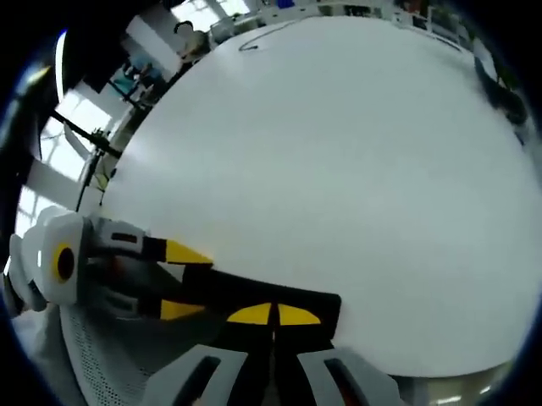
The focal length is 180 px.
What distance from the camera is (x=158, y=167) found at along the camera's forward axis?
0.295 m

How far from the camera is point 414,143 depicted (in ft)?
0.438

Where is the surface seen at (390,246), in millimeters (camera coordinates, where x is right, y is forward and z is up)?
(95, 121, -23)

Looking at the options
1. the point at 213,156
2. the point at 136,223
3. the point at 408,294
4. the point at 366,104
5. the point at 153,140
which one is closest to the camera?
the point at 408,294

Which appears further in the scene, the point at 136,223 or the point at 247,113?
the point at 136,223

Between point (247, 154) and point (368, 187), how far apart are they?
0.142m

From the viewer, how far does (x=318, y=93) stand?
20.1 cm

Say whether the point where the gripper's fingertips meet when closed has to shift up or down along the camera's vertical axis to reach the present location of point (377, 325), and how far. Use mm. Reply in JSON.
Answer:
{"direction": "down", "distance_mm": 29}

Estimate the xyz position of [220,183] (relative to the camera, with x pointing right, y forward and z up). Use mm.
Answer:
(-63, 208, 42)

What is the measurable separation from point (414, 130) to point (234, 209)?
0.742ft

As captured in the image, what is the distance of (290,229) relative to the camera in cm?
15.8

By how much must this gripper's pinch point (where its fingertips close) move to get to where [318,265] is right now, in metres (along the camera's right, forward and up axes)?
(0.026, 0.012, 0.017)

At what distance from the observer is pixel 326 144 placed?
0.171 meters

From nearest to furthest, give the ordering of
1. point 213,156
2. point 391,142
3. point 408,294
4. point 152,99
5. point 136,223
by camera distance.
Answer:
point 408,294 < point 391,142 < point 213,156 < point 136,223 < point 152,99

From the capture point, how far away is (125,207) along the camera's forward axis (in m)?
0.316

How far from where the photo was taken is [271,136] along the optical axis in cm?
20.3

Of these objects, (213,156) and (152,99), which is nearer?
(213,156)

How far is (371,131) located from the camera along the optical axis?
0.156 m

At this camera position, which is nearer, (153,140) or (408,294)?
(408,294)

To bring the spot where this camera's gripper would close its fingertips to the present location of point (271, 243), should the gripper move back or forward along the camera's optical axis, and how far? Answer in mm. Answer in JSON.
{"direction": "forward", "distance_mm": 33}

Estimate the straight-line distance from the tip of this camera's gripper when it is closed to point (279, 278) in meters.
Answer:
0.021

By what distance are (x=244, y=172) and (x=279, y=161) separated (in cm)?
4.2

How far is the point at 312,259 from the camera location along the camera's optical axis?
143 millimetres

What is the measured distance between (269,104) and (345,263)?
23.6cm

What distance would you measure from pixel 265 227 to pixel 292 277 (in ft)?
0.173

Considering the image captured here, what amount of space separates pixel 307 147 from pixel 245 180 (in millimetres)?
78

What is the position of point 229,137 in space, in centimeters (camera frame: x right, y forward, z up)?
(-6.1, 23.3, 11.6)
